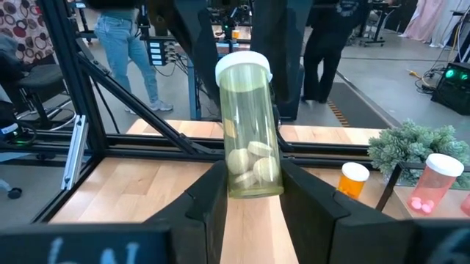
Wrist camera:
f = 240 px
> Please say whether the pale green-yellow medicine bottle near (x=250, y=125) appears left or right of the pink bottle near (x=433, y=182) in the photo.
Left.
> Would the fingertips end up short of the pink bottle near (x=433, y=182) if the gripper moved forward exactly 23 centimetres? (Y/N)
N.
> Answer down or up: on screen, which way is the pink bottle near (x=433, y=182) from the pale green-yellow medicine bottle near (x=250, y=125)?
Down.
> When the pale green-yellow medicine bottle near (x=250, y=125) is the comparison point, does the pink bottle near (x=433, y=182) sit closer to the camera or farther from it?
Farther.
